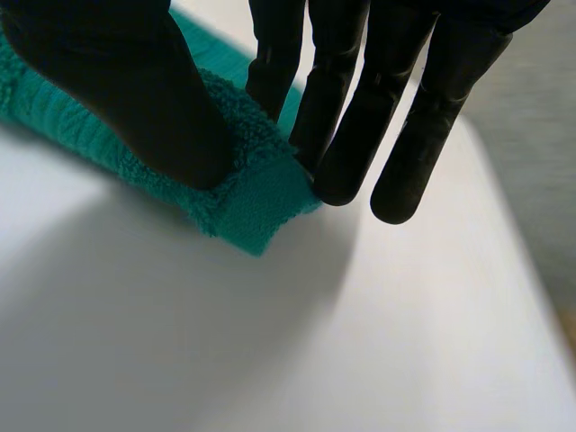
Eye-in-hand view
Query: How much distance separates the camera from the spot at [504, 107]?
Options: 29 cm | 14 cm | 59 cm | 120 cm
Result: 59 cm
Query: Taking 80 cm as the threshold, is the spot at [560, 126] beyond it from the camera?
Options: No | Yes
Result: No
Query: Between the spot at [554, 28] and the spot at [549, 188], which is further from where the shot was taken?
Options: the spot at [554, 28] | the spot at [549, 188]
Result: the spot at [549, 188]
